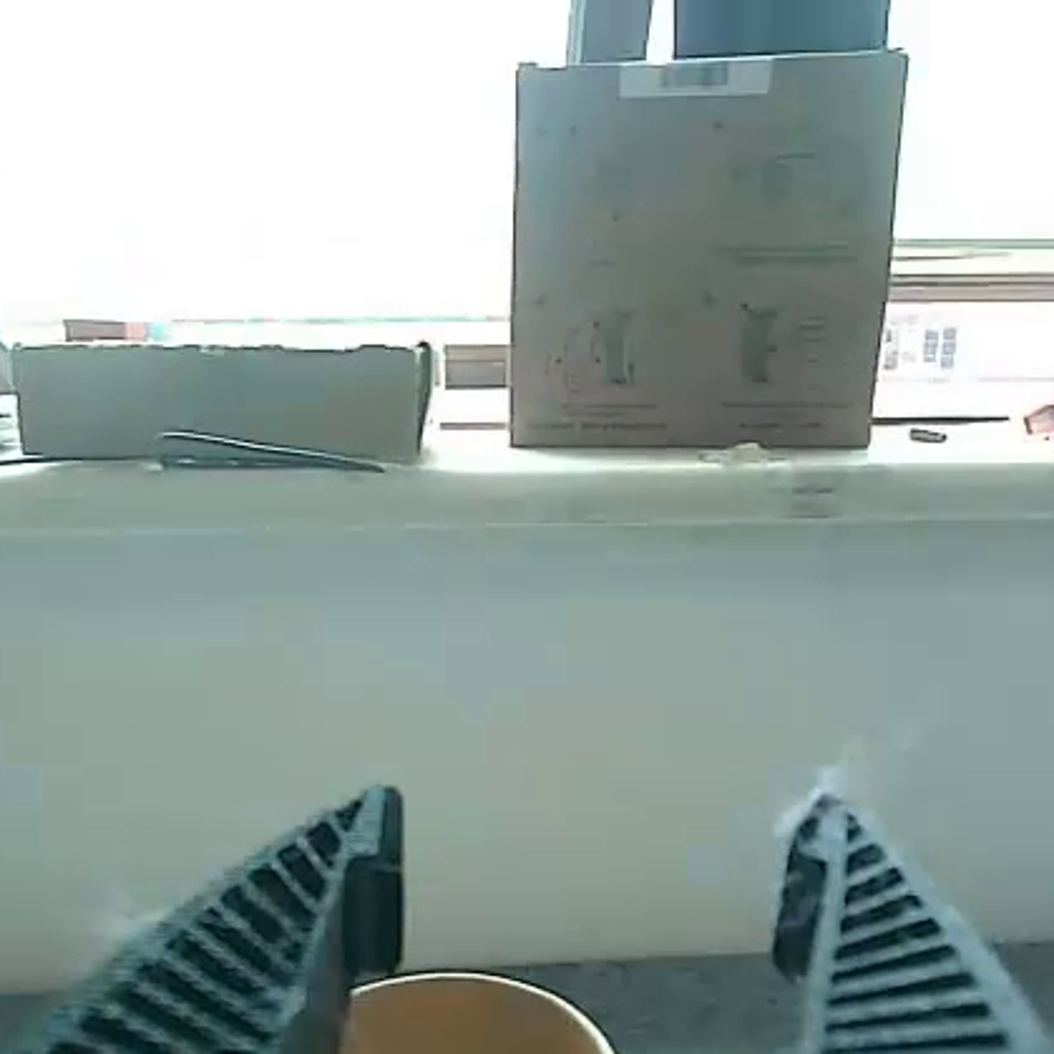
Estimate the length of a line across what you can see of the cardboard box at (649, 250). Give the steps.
Actual span ~ 18.3 cm
Opposite edges: (514, 250), (889, 250)
Span in pixels = 889 - 514 = 375 px
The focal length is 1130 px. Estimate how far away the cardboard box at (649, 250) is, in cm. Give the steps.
Depth = focal length * actual span / span in pixels = 1130 * 18.3 / 375 = 55.1 cm
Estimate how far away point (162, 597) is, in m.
0.548
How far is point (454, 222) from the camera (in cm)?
74.5
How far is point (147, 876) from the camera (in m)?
0.586
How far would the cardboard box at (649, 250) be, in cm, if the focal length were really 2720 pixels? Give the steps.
Depth = focal length * actual span / span in pixels = 2720 * 18.3 / 375 = 132.7 cm
